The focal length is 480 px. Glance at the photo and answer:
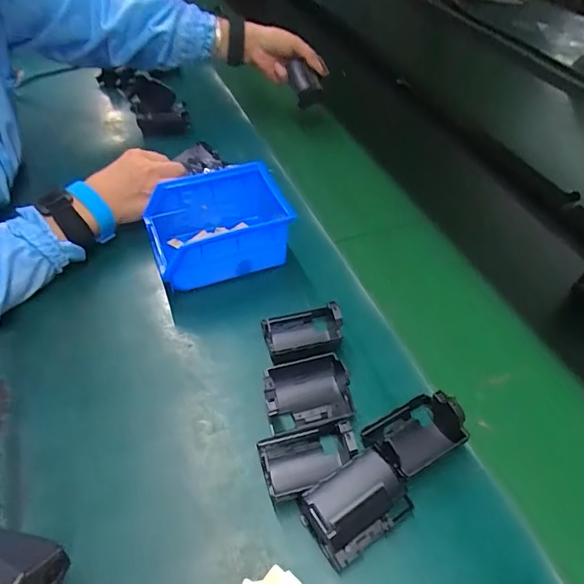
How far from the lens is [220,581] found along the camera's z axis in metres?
0.319

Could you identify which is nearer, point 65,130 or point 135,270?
point 135,270

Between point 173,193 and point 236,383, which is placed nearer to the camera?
point 236,383

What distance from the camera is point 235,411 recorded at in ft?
1.331

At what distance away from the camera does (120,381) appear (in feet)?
1.424

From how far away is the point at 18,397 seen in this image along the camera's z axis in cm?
41.8

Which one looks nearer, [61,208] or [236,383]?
[236,383]

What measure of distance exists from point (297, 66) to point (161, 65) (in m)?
0.206

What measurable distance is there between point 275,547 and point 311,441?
82 mm

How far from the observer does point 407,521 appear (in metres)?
0.351

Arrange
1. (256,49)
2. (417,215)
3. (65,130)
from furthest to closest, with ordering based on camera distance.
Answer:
(65,130)
(256,49)
(417,215)

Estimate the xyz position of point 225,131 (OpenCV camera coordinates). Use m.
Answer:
(-0.104, -0.249, 0.743)

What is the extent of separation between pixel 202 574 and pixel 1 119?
60.2 cm

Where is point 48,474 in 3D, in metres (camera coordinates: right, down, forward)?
(-0.188, 0.141, 0.370)

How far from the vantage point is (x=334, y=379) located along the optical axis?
16.31 inches

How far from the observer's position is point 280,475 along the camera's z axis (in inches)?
14.27

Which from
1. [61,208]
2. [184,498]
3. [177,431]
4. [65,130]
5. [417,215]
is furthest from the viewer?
[65,130]

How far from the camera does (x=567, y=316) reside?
52.9 centimetres

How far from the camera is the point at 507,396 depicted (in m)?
0.428

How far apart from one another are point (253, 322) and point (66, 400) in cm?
18.0

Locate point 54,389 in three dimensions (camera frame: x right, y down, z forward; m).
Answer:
(-0.212, 0.087, 0.428)

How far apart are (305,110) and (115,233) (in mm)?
348

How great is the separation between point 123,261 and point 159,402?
0.644 ft
